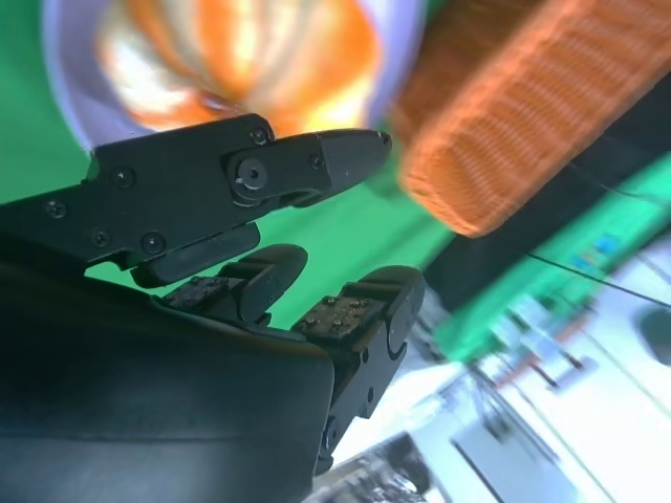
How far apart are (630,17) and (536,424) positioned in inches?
62.30

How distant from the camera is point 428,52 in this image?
263 millimetres

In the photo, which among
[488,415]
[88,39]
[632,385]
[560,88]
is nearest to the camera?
[88,39]

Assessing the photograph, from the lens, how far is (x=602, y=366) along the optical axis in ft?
5.041

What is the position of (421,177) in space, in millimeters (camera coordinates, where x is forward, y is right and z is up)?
(257, 51, 46)

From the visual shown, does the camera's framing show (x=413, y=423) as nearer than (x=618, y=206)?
No

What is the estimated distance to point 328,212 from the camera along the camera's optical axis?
36.5 centimetres

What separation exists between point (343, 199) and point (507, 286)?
1.600 ft

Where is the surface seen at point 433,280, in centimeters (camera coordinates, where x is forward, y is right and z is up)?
(81.0, 18.4, -5.9)

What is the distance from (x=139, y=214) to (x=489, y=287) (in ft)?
2.461

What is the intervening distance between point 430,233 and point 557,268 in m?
0.357

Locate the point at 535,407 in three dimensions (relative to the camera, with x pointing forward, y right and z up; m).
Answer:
(1.568, 0.754, -0.608)

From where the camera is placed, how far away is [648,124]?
67.0 cm

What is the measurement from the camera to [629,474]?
141.3 centimetres

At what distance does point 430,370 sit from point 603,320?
41.47 inches

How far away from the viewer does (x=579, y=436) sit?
1492 mm

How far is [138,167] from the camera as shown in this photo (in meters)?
0.069

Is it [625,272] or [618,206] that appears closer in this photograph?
[618,206]

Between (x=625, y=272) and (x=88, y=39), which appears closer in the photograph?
(x=88, y=39)

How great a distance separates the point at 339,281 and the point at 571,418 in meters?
1.492

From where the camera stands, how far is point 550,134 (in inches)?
12.82

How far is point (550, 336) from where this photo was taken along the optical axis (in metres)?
0.754

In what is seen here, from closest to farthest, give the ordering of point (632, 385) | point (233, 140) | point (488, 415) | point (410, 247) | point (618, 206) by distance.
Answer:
point (233, 140) < point (410, 247) < point (618, 206) < point (488, 415) < point (632, 385)
